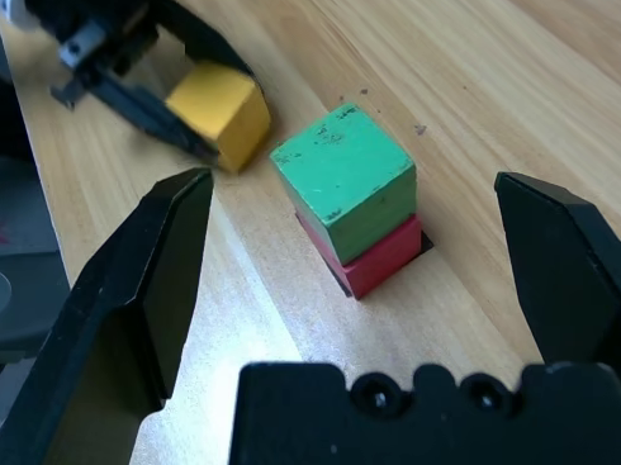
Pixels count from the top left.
The breadth of the yellow block near (216,99) is about 6 cm.
The photo places the red block near (368,270) at a depth of 22 cm.
The camera sees the green block near (349,179) at a depth of 18 cm.
